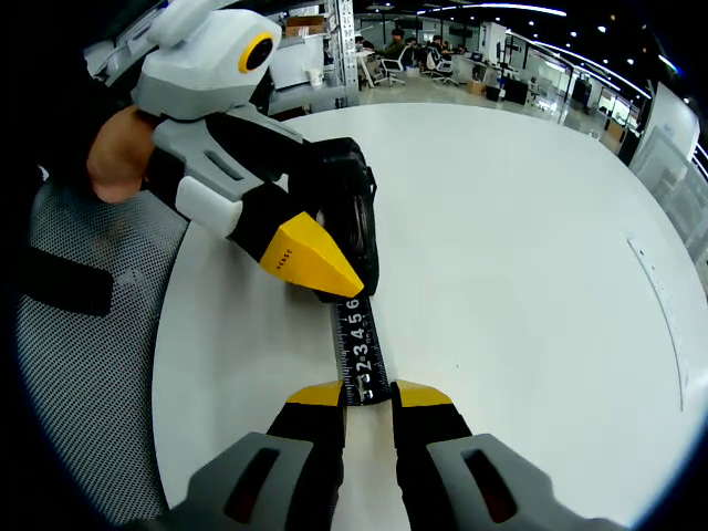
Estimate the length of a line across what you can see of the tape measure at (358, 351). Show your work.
Real size: about 2.4 cm
Edges: (337, 356), (379, 347)
Apparent size = sqrt((379 - 337)^2 + (356 - 347)^2) = 43 px
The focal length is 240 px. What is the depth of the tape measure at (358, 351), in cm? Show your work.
Depth = focal length * real size / apparent size = 240 * 2.4 / 43 = 13.4 cm
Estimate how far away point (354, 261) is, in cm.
13.2
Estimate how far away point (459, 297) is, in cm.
15.4
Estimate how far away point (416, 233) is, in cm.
18.8
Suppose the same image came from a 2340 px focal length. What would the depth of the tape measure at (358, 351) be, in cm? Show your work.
Depth = focal length * real size / apparent size = 2340 * 2.4 / 43 = 130.6 cm
